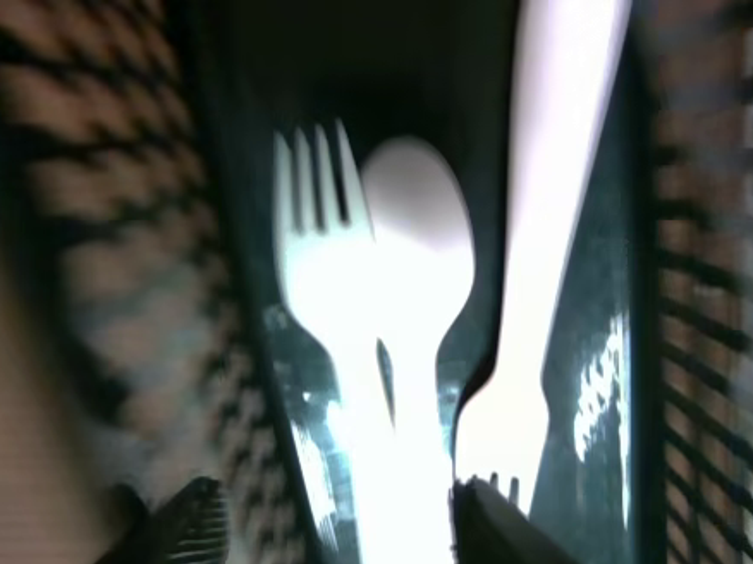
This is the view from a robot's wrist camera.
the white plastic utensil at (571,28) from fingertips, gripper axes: 5.8cm to the right, then 7.4cm up, then 7.8cm forward
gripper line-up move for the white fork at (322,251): 0.2cm to the left, then 1.8cm up
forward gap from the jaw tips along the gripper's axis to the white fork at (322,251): 7.6cm
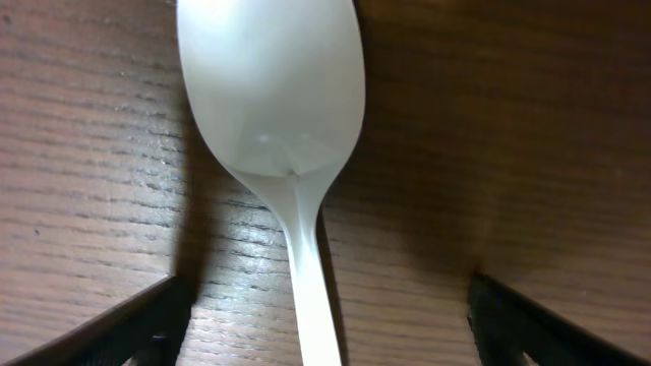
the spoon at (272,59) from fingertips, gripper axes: 1.0cm to the left, then 6.6cm up, then 0.2cm forward
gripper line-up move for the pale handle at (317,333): 0.1cm to the left, then 1.5cm down
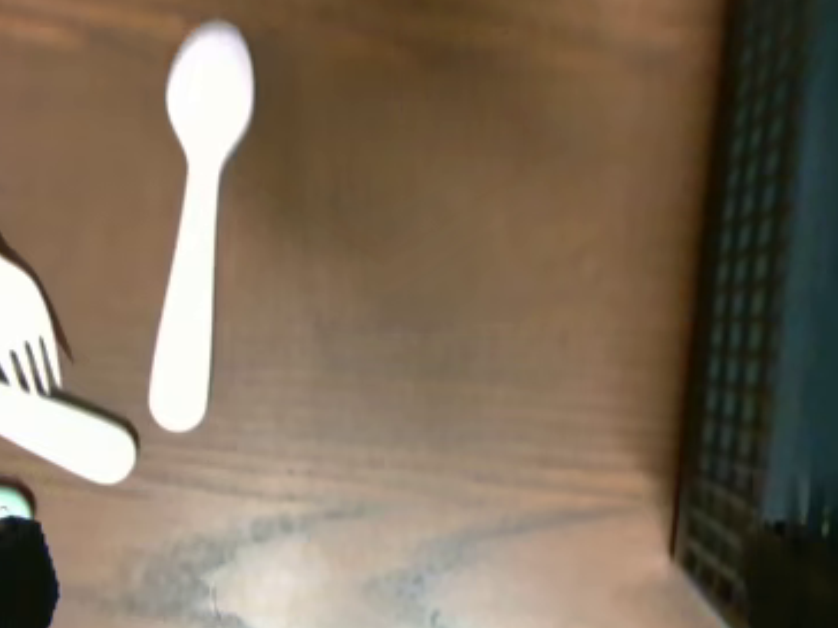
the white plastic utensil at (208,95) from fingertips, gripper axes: 7.1cm to the left, then 1.4cm up, then 22.6cm forward
